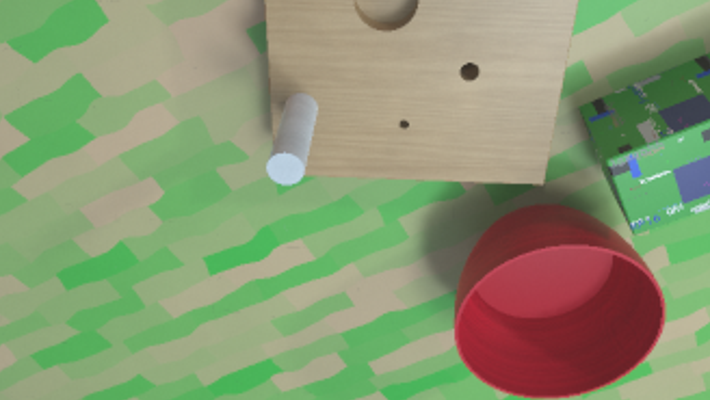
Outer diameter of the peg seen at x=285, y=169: 1.5 centimeters
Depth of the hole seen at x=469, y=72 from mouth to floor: 1.4 centimeters
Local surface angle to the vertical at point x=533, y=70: 90 deg
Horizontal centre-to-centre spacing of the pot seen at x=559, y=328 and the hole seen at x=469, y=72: 14.1 centimeters
